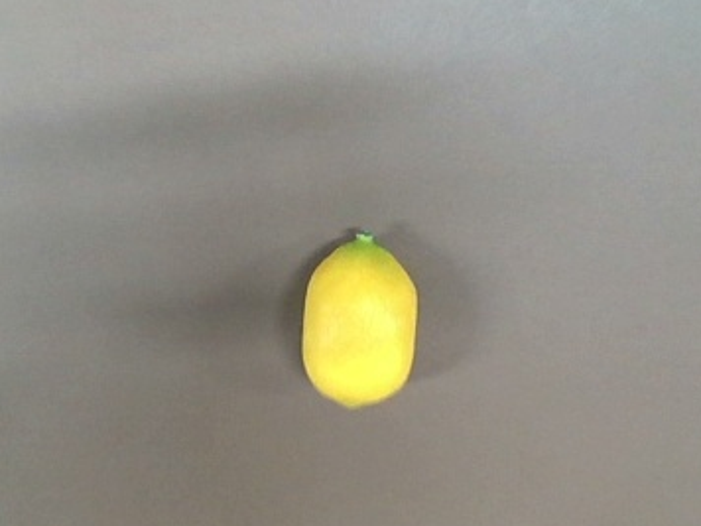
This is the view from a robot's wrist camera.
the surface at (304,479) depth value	0.47 meters
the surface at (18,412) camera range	0.47 meters
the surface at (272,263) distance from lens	0.43 meters
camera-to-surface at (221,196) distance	0.42 meters
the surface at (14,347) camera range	0.46 meters
